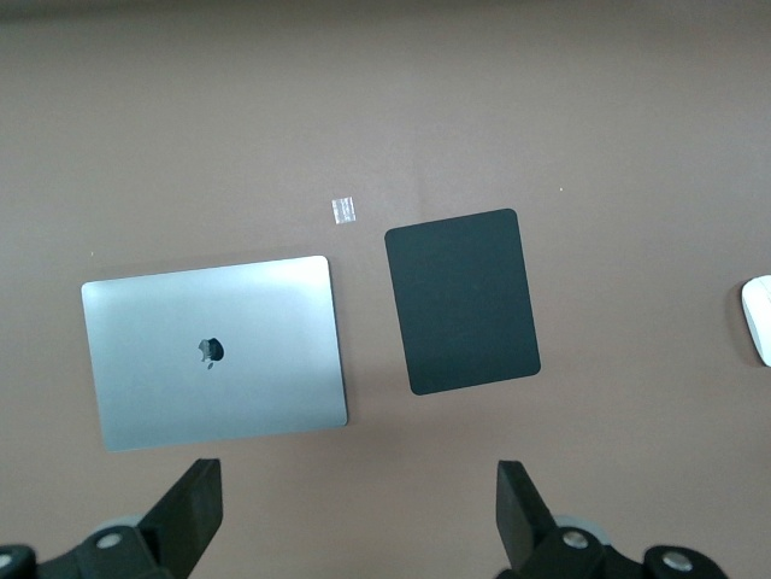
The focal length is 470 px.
Prompt: If the white mouse and the silver laptop were packed in a box in reverse order from how the photo shows them, which side would the white mouse be on, right or left?
Response: left

Prompt: If the camera turned toward the white mouse and badly overshot, from which edge of the view would the white mouse leave, right or left?
Response: left

